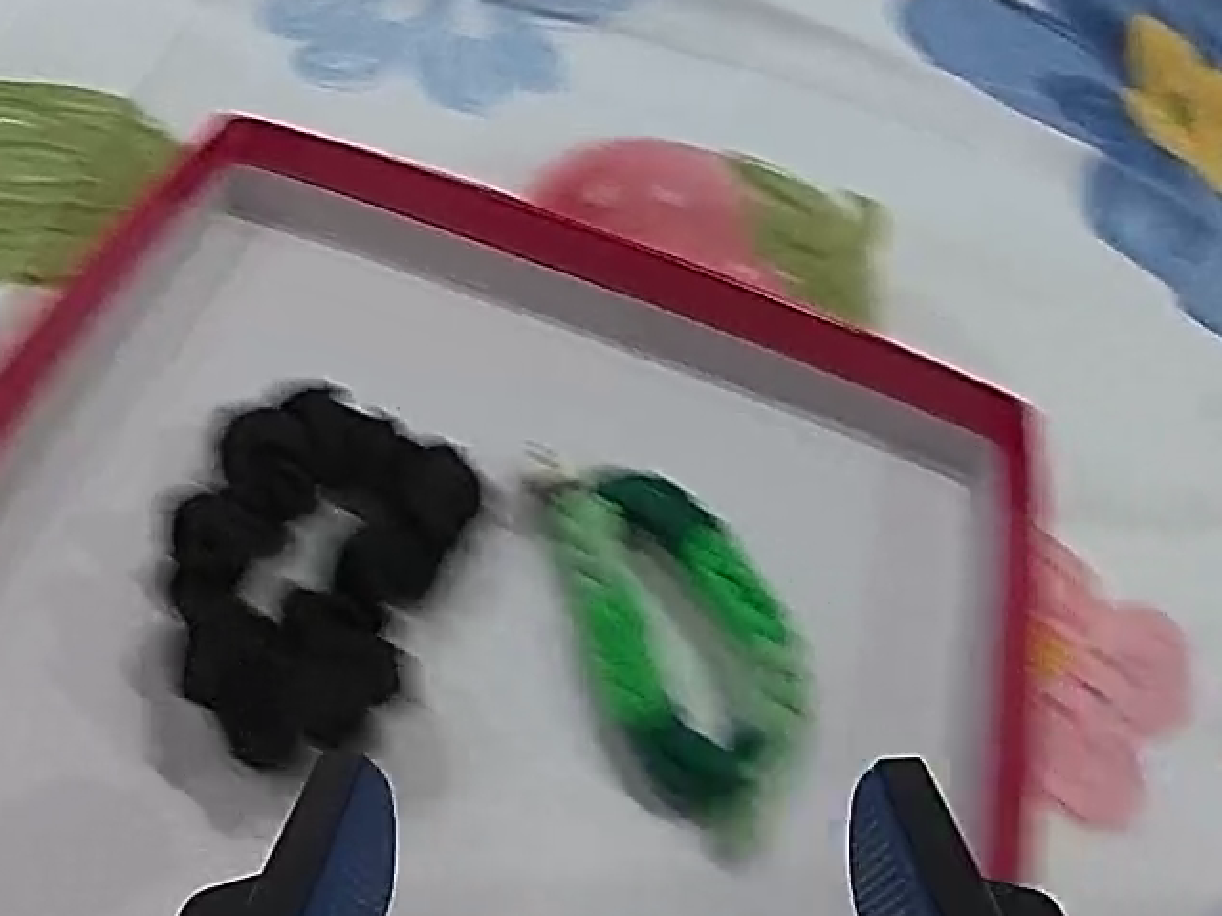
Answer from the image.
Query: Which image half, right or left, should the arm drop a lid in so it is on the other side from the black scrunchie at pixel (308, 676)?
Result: Right
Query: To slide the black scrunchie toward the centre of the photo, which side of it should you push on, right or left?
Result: Left
